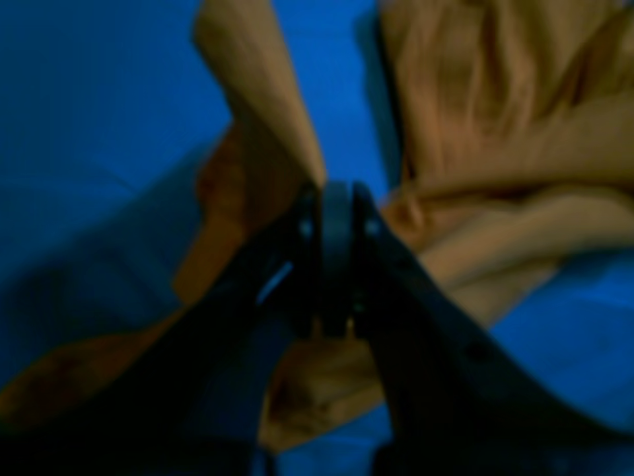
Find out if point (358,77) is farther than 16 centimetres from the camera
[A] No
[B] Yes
B
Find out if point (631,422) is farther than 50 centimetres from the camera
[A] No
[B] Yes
A
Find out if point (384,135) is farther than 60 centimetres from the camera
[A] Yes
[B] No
B
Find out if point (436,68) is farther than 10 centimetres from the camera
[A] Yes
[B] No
A
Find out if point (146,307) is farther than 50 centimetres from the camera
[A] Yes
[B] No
B
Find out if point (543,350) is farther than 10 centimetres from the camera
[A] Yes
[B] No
A
